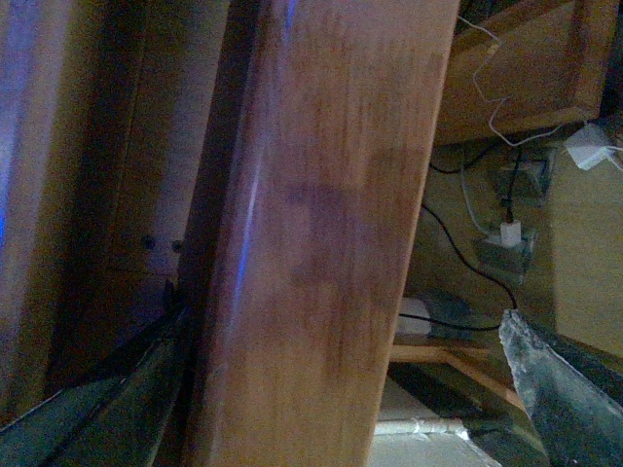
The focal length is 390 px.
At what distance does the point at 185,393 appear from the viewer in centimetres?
9.5

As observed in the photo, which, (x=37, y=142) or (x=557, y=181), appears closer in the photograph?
(x=37, y=142)

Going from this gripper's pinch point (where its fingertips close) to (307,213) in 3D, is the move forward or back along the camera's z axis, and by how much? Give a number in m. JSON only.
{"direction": "back", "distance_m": 0.022}

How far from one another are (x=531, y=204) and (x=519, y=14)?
1.251 feet

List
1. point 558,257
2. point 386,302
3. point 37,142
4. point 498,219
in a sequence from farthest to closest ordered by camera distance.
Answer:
point 498,219, point 558,257, point 386,302, point 37,142

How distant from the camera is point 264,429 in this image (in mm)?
82

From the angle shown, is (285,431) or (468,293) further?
(468,293)

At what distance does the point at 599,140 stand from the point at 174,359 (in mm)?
790

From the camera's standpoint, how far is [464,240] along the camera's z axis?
89.8 centimetres

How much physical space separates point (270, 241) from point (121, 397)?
0.039 m

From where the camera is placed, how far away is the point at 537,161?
76.6cm

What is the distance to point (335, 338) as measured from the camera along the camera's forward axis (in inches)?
3.34

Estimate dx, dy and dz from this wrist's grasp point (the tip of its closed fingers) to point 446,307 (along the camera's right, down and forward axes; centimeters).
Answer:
(28.0, 12.6, 72.6)

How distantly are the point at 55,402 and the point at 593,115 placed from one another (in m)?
0.808

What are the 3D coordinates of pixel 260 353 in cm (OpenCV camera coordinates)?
(-1.0, 2.4, 8.0)

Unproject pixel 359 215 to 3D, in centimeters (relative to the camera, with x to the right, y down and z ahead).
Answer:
(1.0, -0.5, 8.3)

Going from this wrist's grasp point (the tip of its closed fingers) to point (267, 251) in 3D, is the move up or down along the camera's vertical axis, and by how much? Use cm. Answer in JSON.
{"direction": "up", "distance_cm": 1.9}

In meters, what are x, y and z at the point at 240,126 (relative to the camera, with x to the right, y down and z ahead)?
(-0.014, -0.022, 0.077)

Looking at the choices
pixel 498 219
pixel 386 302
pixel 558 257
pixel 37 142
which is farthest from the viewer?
pixel 498 219

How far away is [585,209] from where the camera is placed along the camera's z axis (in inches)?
26.61

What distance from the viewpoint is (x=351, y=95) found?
0.260 feet

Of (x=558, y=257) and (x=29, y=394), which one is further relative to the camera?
(x=558, y=257)

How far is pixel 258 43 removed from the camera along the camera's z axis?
0.245ft

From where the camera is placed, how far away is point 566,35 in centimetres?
66.8

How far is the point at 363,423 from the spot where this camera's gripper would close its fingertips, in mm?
25

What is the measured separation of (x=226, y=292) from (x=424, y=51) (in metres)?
0.066
